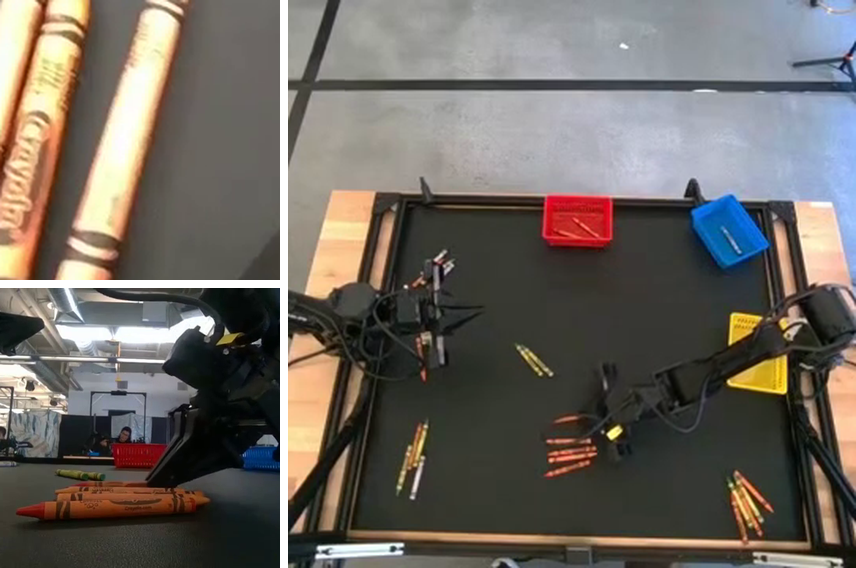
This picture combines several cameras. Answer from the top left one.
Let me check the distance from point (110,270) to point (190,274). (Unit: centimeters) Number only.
1.5
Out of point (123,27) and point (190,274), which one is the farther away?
point (123,27)
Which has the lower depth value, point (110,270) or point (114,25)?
point (110,270)
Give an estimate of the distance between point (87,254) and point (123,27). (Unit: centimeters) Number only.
5.8
